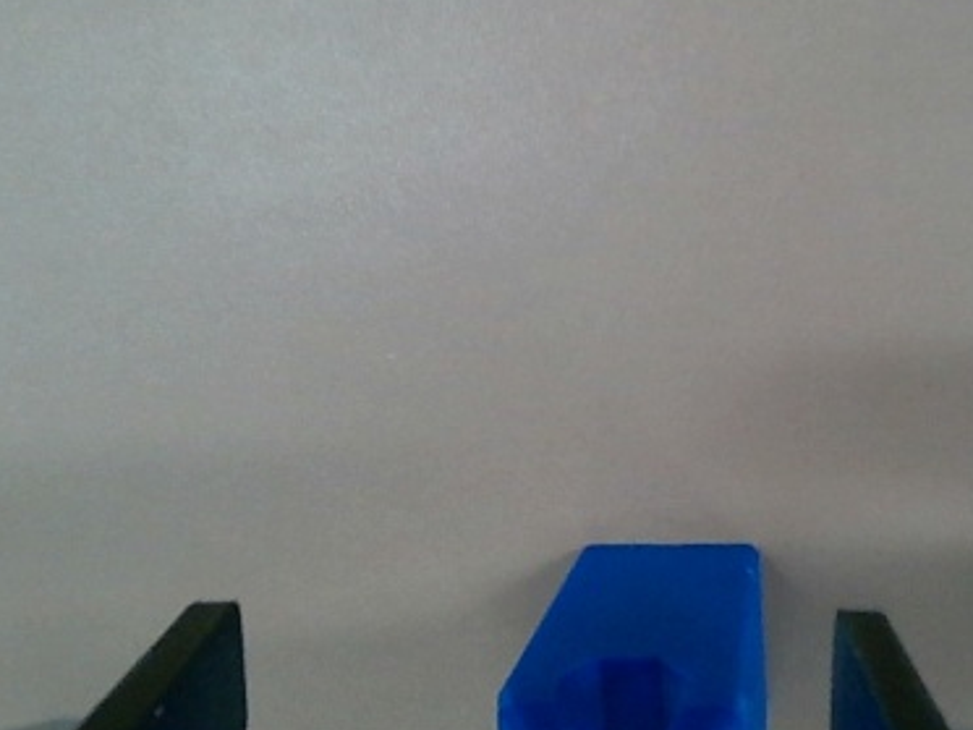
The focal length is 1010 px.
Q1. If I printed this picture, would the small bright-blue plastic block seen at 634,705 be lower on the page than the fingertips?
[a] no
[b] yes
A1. [b] yes

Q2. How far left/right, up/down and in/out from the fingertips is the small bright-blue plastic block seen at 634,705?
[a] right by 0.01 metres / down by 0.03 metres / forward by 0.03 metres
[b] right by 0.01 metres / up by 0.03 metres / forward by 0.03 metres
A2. [a] right by 0.01 metres / down by 0.03 metres / forward by 0.03 metres

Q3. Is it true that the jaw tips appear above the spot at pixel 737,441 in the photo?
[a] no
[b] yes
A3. [a] no

